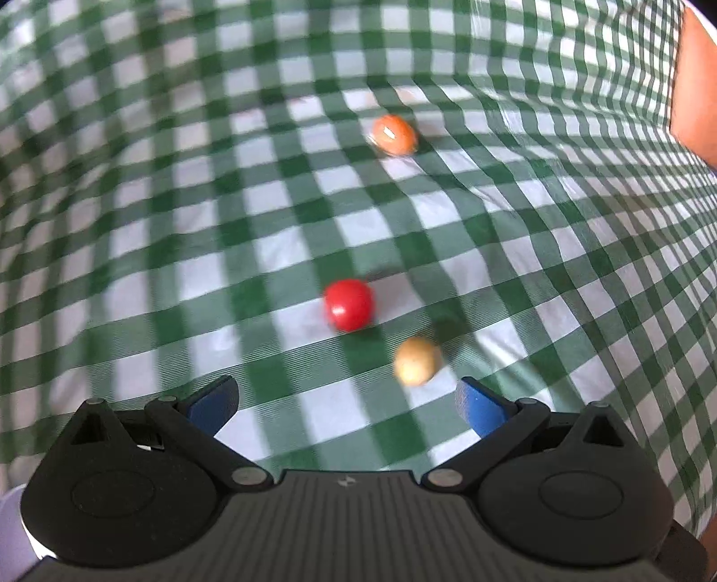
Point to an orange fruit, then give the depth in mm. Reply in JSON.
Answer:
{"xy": [395, 134], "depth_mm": 266}

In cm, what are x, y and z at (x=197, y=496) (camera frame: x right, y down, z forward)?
(-2.9, 3.7, 5.0)

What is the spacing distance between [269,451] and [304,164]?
0.22 m

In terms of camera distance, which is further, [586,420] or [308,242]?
[308,242]

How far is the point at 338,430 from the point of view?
178 millimetres

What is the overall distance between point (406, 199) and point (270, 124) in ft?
0.53

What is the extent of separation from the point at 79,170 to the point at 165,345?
0.26 metres

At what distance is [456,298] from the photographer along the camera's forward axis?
0.22 m

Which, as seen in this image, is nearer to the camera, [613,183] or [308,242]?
[308,242]

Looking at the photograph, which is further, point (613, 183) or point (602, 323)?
point (613, 183)

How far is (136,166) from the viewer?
0.856 feet

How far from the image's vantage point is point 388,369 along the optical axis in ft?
0.64

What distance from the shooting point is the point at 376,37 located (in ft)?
0.96

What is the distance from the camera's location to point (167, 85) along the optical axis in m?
0.26

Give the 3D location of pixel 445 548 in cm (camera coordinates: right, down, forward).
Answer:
(1.6, 4.1, 4.1)

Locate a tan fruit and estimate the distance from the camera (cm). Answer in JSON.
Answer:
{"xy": [418, 361], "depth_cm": 18.1}

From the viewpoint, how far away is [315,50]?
0.29 meters

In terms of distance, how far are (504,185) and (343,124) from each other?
0.17 metres

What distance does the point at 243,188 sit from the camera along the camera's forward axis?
10.05 inches

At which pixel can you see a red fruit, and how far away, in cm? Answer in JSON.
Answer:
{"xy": [348, 305], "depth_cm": 19.3}
